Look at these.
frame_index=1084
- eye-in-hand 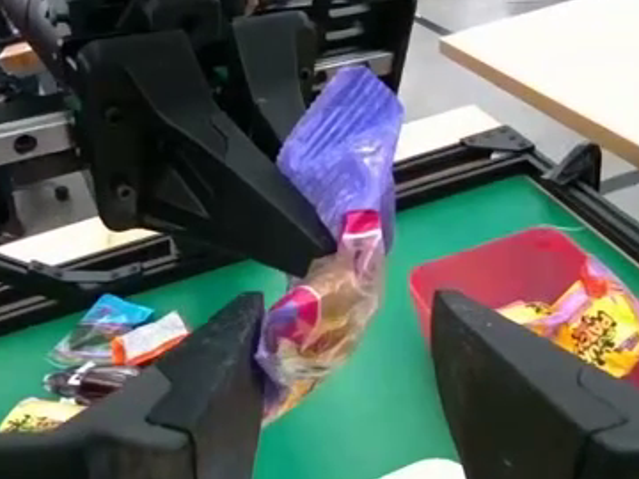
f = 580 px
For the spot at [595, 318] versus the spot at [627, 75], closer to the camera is the spot at [595, 318].
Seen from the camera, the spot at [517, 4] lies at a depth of 342.0cm.
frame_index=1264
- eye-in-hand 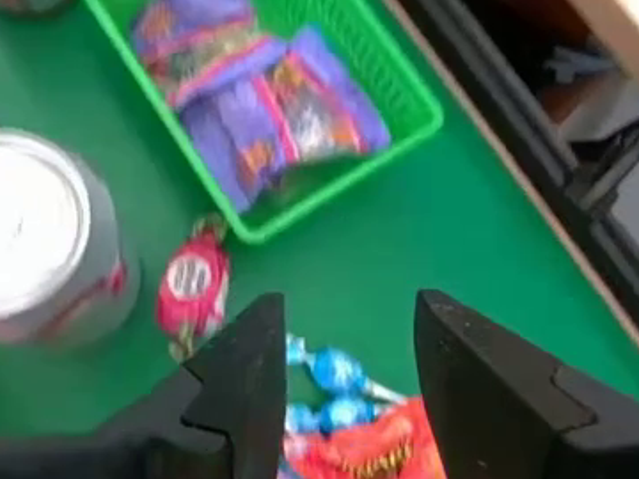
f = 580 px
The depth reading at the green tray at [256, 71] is 28.7cm.
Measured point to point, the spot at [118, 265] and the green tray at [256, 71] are 13.9cm apart.
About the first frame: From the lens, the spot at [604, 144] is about 65.8cm away.
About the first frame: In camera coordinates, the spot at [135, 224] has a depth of 17.2cm.
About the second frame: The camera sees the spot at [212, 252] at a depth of 27.8cm.
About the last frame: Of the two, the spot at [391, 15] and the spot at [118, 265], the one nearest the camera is the spot at [118, 265].
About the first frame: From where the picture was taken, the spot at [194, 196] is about 15.8cm away.
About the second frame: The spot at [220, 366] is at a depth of 7.5cm.
